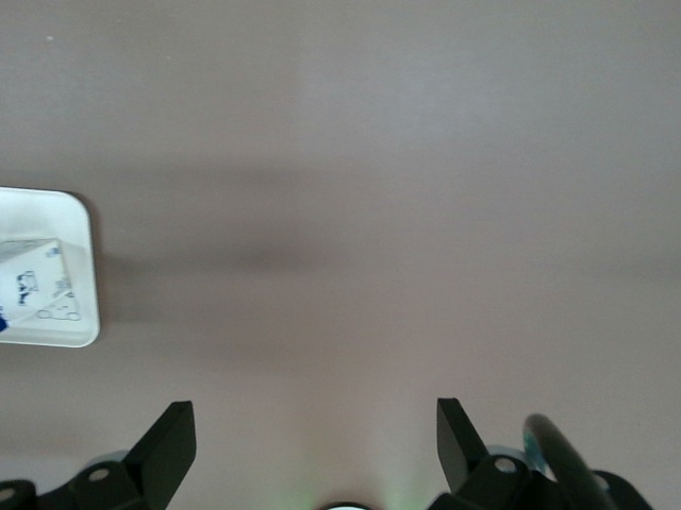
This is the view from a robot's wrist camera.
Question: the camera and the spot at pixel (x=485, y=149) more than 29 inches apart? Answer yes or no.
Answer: No

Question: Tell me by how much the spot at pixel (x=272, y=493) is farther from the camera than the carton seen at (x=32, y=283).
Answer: About 7.3 inches

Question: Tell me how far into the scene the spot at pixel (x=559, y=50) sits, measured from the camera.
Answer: About 18.4 inches

